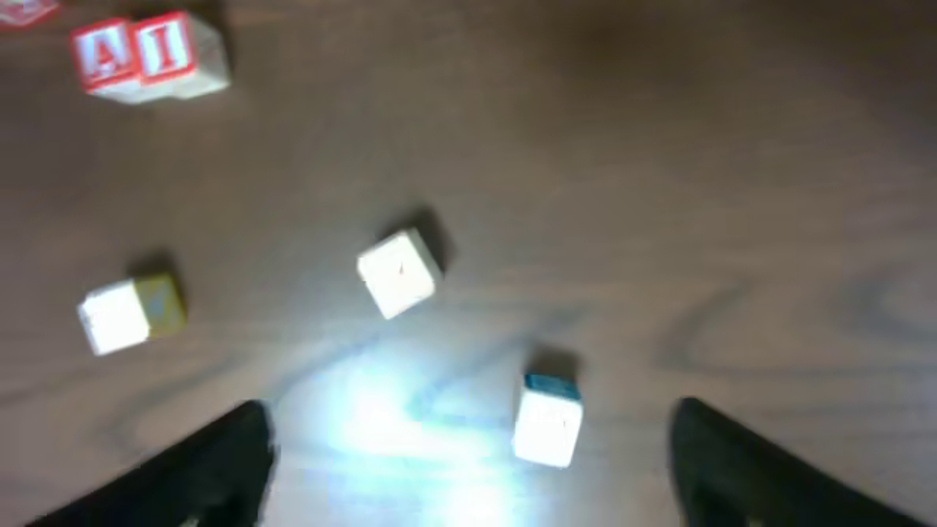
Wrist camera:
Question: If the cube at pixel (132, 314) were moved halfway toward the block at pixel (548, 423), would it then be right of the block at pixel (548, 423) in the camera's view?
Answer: no

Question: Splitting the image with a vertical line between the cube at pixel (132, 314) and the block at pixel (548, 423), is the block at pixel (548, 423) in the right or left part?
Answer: right

